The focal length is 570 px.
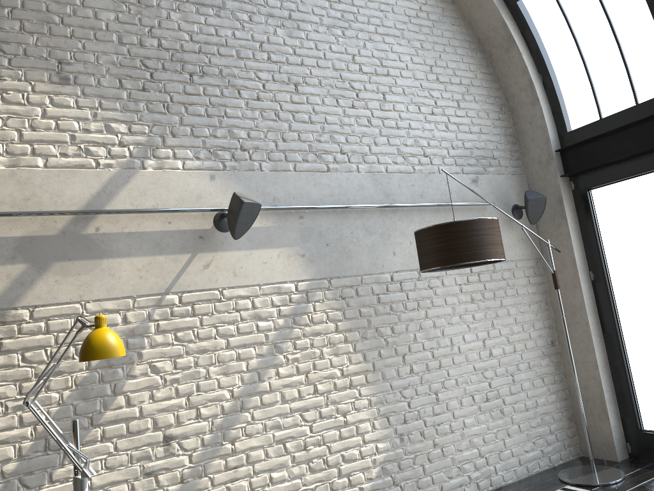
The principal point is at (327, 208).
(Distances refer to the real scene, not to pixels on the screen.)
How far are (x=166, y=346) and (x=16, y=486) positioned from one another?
0.99 meters

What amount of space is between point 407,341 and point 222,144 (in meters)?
1.98

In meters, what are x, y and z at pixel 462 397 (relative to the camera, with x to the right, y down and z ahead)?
(1.05, 1.47, 4.38)

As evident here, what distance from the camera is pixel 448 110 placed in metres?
5.01

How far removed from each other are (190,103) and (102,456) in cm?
221

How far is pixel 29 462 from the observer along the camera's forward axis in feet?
9.60

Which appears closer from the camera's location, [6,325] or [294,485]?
[6,325]

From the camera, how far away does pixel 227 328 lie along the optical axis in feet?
11.8

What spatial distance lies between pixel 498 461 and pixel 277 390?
1983mm

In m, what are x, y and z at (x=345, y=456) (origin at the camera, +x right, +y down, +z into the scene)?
(0.12, 1.66, 3.79)

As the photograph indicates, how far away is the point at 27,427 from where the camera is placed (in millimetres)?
2960

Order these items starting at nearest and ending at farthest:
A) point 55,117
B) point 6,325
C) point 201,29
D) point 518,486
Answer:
point 6,325
point 55,117
point 201,29
point 518,486

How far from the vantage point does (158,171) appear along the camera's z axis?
11.8 feet

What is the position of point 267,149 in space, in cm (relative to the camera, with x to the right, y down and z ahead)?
(-43, -42, 403)

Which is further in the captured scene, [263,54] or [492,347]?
[492,347]

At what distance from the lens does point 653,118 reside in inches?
172

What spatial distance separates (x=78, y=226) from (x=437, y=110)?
10.1ft

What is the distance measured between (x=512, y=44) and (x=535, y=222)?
5.42 feet

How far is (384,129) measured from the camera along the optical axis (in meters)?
4.60

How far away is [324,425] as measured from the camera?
3.77 metres

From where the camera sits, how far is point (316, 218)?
4.10 meters

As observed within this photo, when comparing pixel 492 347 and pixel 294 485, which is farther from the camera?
pixel 492 347

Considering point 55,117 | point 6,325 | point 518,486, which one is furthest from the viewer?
point 518,486
